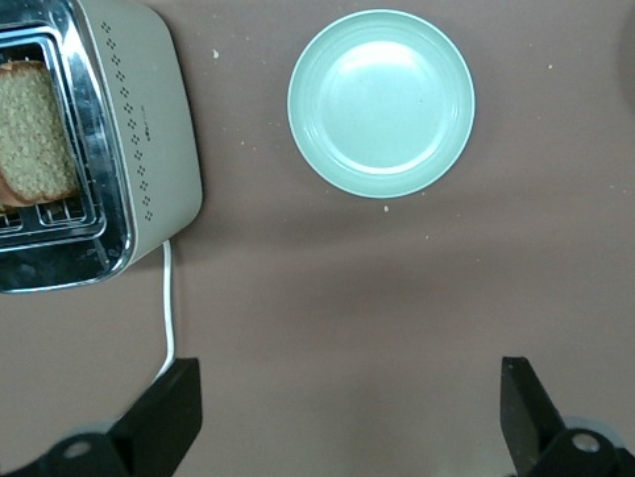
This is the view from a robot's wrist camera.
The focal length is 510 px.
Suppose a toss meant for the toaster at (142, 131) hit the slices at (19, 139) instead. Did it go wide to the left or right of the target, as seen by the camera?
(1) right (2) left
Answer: 2
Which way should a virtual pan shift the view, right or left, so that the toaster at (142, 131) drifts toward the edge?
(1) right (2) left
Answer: 1
